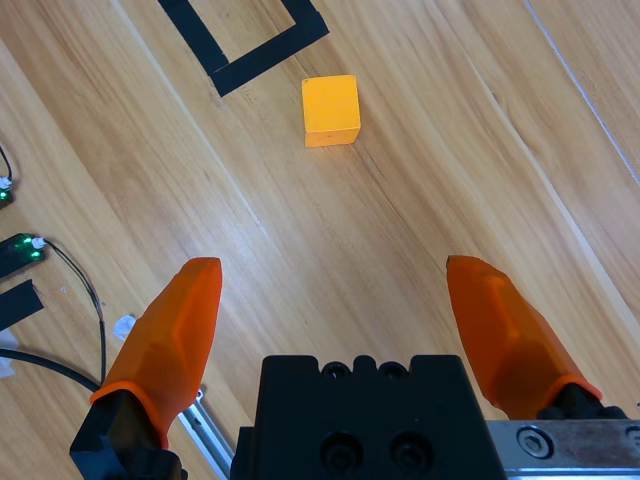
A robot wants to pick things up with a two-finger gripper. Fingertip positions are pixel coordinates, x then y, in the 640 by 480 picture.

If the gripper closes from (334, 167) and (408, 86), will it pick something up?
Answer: No

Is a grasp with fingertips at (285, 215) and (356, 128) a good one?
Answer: No

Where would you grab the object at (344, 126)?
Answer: [[289, 121], [366, 115]]

